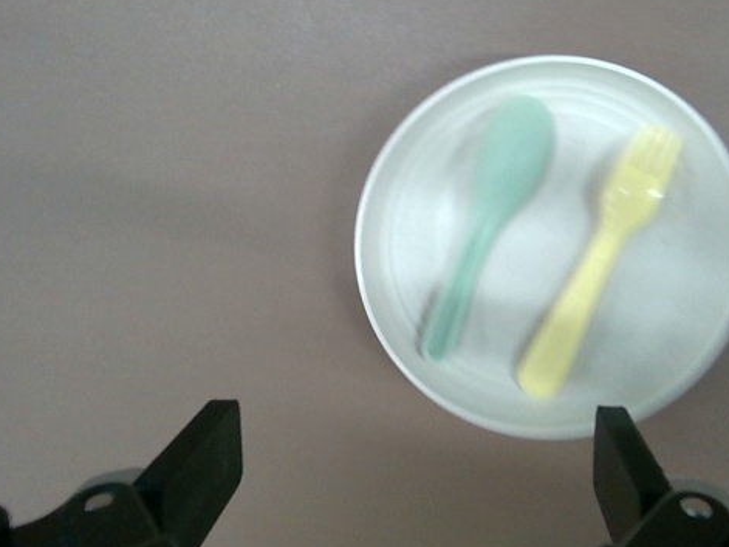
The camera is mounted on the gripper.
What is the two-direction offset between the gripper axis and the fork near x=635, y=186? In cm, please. You'd move 10.4cm right and 6.2cm up.
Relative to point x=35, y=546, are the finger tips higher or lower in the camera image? In the camera image, the finger tips appear higher than point x=35, y=546.
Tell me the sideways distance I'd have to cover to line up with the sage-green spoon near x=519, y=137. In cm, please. Maybe 4.3cm right.
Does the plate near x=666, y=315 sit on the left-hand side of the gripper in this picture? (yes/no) No.
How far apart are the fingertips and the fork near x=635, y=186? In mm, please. 200mm away.
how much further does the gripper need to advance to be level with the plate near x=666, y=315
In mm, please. About 165mm.
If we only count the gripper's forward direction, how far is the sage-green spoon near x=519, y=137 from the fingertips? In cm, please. 15.9cm ahead.
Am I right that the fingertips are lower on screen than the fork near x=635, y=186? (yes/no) Yes.
